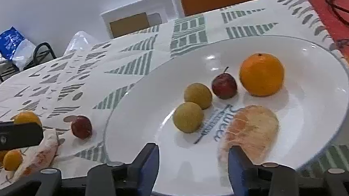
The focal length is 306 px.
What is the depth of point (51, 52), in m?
1.926
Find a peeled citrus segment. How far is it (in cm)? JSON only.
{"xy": [250, 131], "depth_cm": 22.2}
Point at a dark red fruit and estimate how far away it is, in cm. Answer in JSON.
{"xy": [224, 85], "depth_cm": 28.7}
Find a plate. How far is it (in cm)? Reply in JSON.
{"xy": [326, 69], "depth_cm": 23.6}
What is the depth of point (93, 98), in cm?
38.7
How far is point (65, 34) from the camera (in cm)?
189.6
